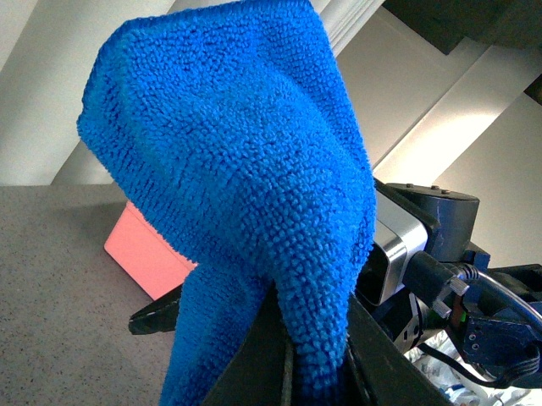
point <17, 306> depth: 38.3 centimeters
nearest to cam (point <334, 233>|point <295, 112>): point <334, 233>
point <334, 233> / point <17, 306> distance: 44.6 centimeters
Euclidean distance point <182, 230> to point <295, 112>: 4.8 centimeters
